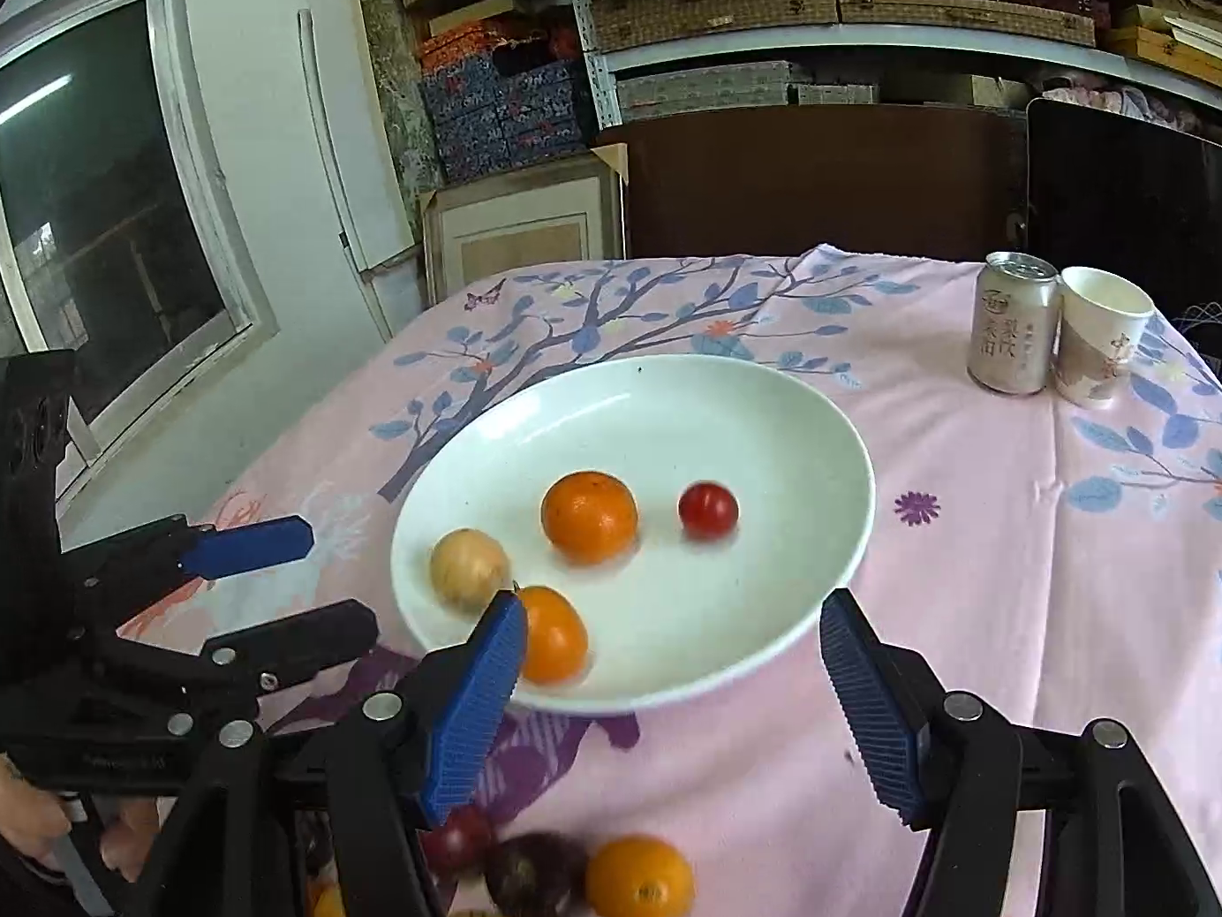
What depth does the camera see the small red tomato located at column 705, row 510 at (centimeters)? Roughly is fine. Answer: That's 27 centimeters.
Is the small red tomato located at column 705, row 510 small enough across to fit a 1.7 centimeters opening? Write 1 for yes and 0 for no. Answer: 0
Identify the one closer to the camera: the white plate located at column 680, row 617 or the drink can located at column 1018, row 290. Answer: The white plate is nearer.
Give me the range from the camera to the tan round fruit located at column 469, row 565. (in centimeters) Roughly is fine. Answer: Approximately 24 centimeters.
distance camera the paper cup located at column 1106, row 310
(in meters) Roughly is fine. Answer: It's 0.25 meters away.
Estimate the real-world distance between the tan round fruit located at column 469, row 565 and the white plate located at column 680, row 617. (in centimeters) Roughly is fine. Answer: About 10 centimeters.
